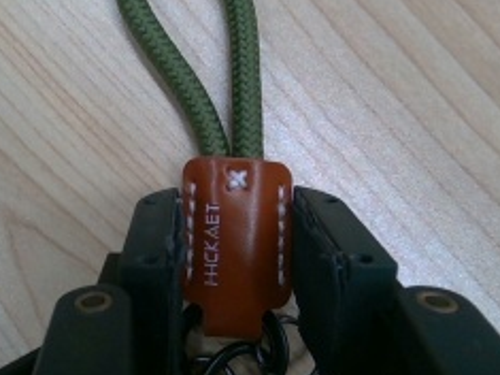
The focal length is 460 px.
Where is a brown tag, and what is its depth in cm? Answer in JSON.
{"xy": [237, 188], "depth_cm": 8.6}
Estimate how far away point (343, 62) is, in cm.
11.6
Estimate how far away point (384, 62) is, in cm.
11.6
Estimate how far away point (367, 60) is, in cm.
11.6
